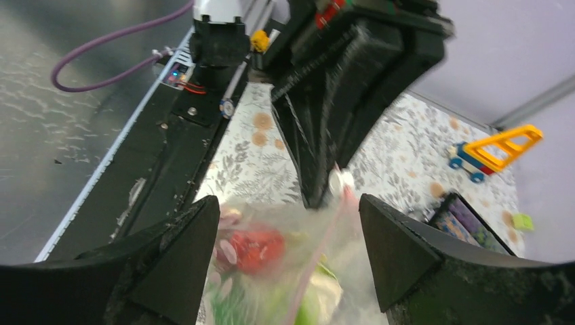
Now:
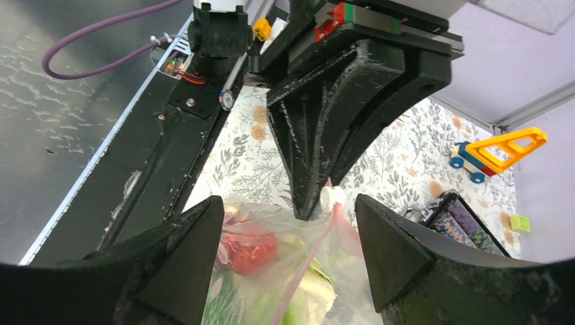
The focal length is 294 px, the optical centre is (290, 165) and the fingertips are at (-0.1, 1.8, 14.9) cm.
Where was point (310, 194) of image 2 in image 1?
[319, 180]
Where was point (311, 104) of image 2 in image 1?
[314, 96]
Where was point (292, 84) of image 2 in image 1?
[296, 75]
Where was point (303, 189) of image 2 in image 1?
[311, 178]
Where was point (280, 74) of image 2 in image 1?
[278, 71]
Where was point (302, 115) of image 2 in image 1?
[306, 107]
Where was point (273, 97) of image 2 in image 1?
[277, 91]
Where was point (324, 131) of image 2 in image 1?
[330, 114]
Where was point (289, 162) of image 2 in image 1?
[295, 154]
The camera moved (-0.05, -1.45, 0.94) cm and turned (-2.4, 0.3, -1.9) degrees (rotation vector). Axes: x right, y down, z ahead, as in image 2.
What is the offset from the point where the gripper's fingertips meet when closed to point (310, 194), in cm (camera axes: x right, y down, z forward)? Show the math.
In image 1: (319, 180)
Lens distortion: small
With the camera's turn undone = (319, 180) rotated by (2.4, -0.3, 1.9) degrees = (317, 169)
Shift in y = 169 - 194 = -25 px
Pixels from centre = 169 - 165 = 4 px
Depth = (focal length · move down - pixels from centre · move ahead) / shift = (294 · (-1.45) - 4 · 0.94) / (-25) = (-426.3 - 3.76) / (-25) = -430.06 / (-25) = 17.2 cm
Right of the camera = (x - centre x) · depth / focal length = (310 - 290) · 17.2 / 294 = 1.2 cm
Down from the camera = (y - centre y) · depth / focal length = (194 - 165) · 17.2 / 294 = 1.7 cm
Offset = (right, down, depth) - fingertips = (1.2, 1.7, 17.2) - (-0.1, 1.8, 14.9) = (1.3, -0.1, 2.3) cm
Would the fingertips close on that exact spot? no
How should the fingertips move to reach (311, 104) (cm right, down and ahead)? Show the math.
In image 1: (314, 96)
Lens distortion: small
With the camera's turn undone = (314, 96) rotated by (2.4, -0.3, 1.9) degrees = (315, 84)
Shift in y = 84 - 104 = -20 px
Pixels from centre = 84 - 165 = -81 px
Depth = (focal length · move down - pixels from centre · move ahead) / shift = (294 · (-1.45) - (-81) · 0.94) / (-20) = (-426.3 - (-76.14)) / (-20) = -350.16 / (-20) = 17.5 cm
Right of the camera = (x - centre x) · depth / focal length = (311 - 290) · 17.5 / 294 = 1.2 cm
Down from the camera = (y - centre y) · depth / focal length = (104 - 165) · 17.5 / 294 = -3.6 cm
Offset = (right, down, depth) - fingertips = (1.2, -3.6, 17.5) - (-0.1, 1.8, 14.9) = (1.3, -5.4, 2.6) cm
Would the fingertips close on that exact spot? no
